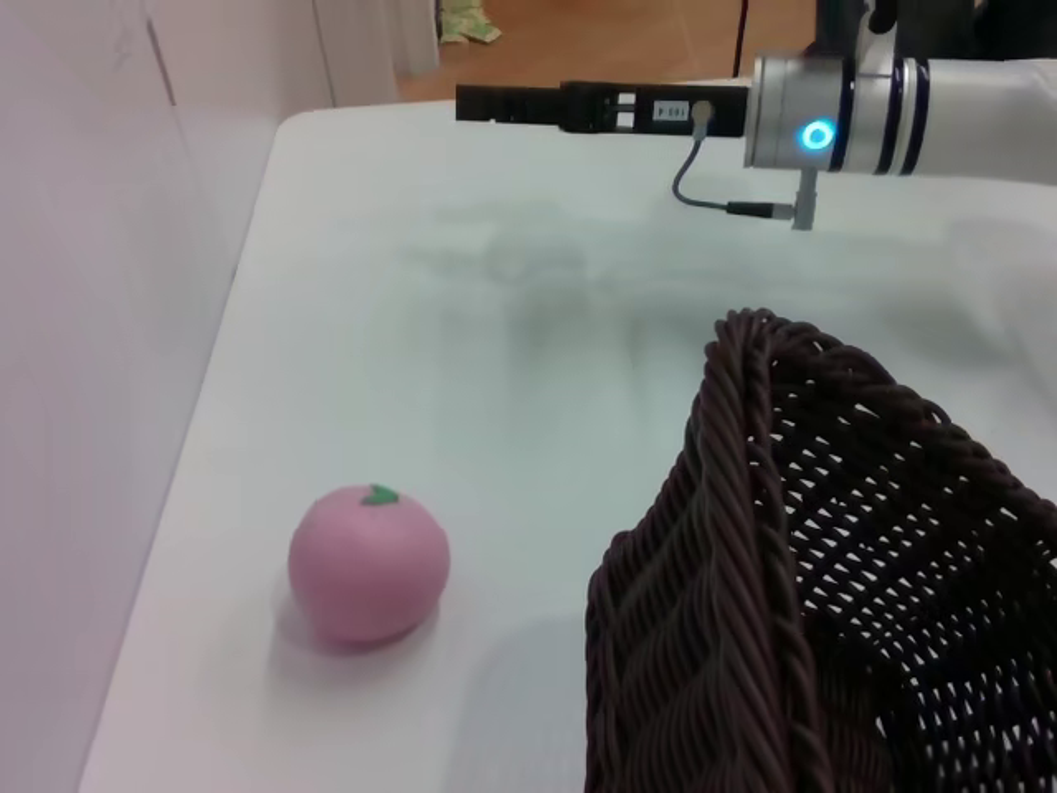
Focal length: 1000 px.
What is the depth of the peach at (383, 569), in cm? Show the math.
Real size ≈ 6.4 cm
Edge pixels: (288, 569), (450, 569)
Apparent size = 450 − 288 = 162 px
Distance from the camera = focal length × real size / apparent size = 1000 × 6.4 / 162 = 39.5 cm
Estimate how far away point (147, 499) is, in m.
0.458
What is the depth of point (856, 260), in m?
0.581
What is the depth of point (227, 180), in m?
0.593
